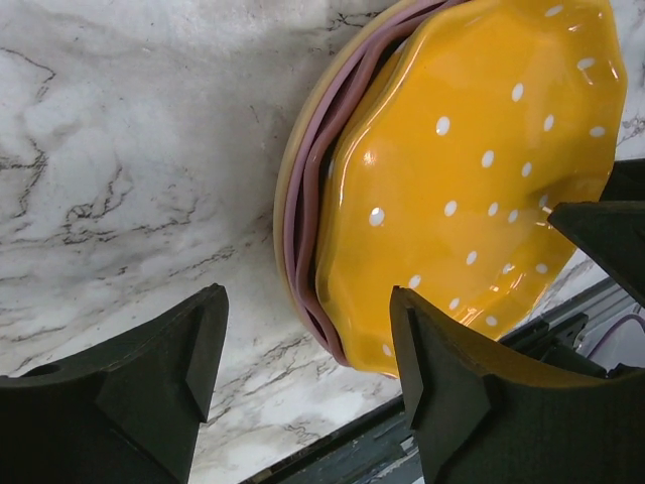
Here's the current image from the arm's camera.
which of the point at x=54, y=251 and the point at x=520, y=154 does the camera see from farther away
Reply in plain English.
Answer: In this photo, of the point at x=54, y=251 and the point at x=520, y=154, the more distant one is the point at x=520, y=154.
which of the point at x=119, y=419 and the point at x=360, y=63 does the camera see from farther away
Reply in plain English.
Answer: In this photo, of the point at x=119, y=419 and the point at x=360, y=63, the more distant one is the point at x=360, y=63.
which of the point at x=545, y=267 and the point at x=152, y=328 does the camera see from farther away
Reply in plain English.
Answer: In this photo, of the point at x=545, y=267 and the point at x=152, y=328, the more distant one is the point at x=545, y=267.
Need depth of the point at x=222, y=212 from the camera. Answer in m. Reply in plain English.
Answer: The image puts the point at x=222, y=212 at a depth of 0.178 meters.
